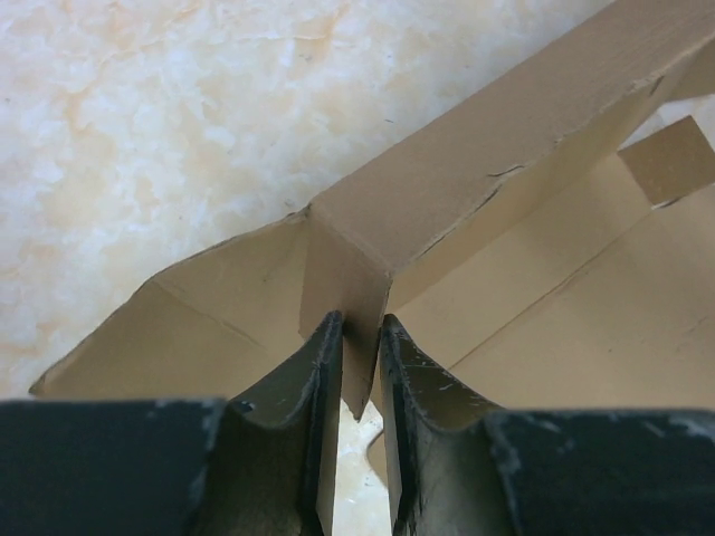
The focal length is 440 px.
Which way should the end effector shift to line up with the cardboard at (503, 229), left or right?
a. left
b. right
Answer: b. right
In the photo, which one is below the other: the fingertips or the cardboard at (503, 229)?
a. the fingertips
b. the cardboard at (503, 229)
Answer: a. the fingertips
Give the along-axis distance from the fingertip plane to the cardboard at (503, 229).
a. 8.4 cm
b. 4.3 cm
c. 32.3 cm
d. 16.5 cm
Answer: d. 16.5 cm
